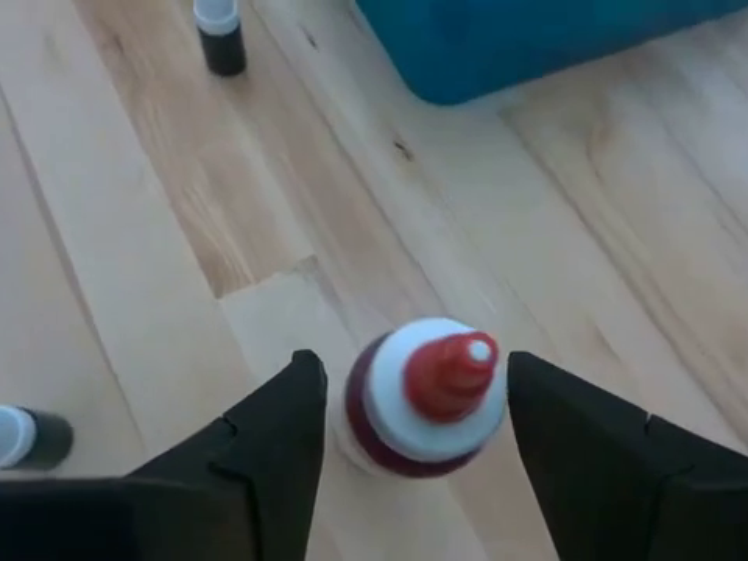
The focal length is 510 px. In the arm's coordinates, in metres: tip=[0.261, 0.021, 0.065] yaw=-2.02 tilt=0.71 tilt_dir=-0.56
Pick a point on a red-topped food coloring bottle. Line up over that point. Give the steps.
Red-topped food coloring bottle: pixel (426, 396)
Spot straight below the gripper: (418, 369)
Gap right in the picture ≈ -0.003 m
Gap up in the picture ≈ -0.008 m
Picture right, in the arm's axes = (cos(yaw), sin(yaw)) = (cos(-2.02), sin(-2.02)) = (-0.434, -0.901)
Picture up, in the arm's axes = (-sin(yaw), cos(yaw)) = (0.901, -0.434)
Move = gap right * picture right + gap up * picture up = -0.003 * (-0.434, -0.901) + (-0.008) * (0.901, -0.434) = (-0.006, 0.006) m
New position = tip + move = (0.261, 0.021) + (-0.006, 0.006) = (0.255, 0.027) m
Distance to move = sqrt((-0.006)^2 + 0.006^2) = 0.008 m
Lined up before moving (within 0.02 m)? 0.008 < 0.02, so yes
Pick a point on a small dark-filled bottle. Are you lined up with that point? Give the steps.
Small dark-filled bottle: pixel (8, 440)
Spot straight below the gripper: (418, 369)
Gap right in the picture ≈ -0.109 m
Gap up in the picture ≈ -0.014 m
Picture right, in the arm's axes = (cos(yaw), sin(yaw)) = (cos(-2.02), sin(-2.02)) = (-0.434, -0.901)
Picture up, in the arm's axes = (-sin(yaw), cos(yaw)) = (0.901, -0.434)
Move = gap right * picture right + gap up * picture up = -0.109 * (-0.434, -0.901) + (-0.014) * (0.901, -0.434) = (0.035, 0.104) m
New position = tip + move = (0.261, 0.021) + (0.035, 0.104) = (0.296, 0.125) m
Distance to move = sqrt(0.035^2 + 0.104^2) = 0.110 m
Lined up (within 0.02 m)? 0.110 >= 0.02, so no
